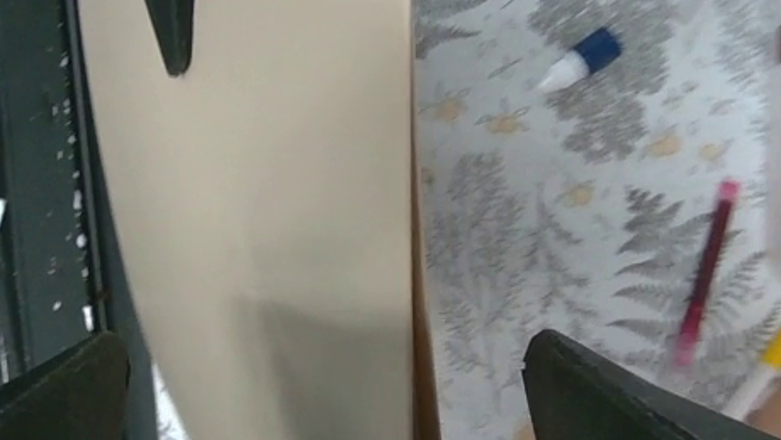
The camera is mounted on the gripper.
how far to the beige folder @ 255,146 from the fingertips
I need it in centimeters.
Distance is 4.9 centimeters.

